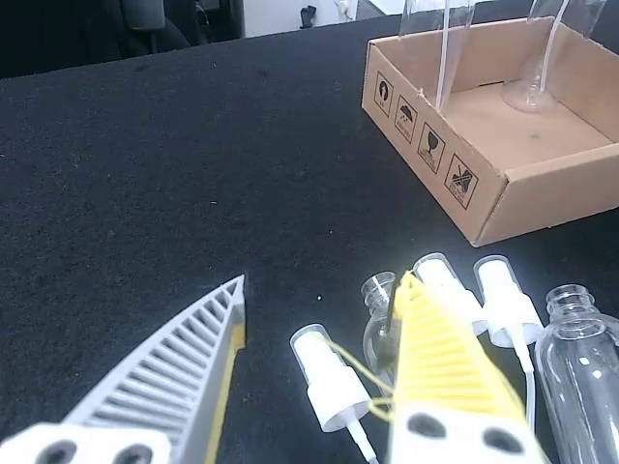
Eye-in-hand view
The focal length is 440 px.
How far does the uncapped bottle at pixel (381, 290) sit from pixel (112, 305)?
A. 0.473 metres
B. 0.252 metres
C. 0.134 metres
C
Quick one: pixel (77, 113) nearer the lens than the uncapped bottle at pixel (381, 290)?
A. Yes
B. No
B
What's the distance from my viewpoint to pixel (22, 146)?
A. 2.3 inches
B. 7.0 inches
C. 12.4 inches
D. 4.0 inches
C
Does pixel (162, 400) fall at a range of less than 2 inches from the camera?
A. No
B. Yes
A
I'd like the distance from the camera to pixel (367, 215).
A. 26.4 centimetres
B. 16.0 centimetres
A
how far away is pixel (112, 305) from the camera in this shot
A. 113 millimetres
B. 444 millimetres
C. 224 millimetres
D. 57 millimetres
C
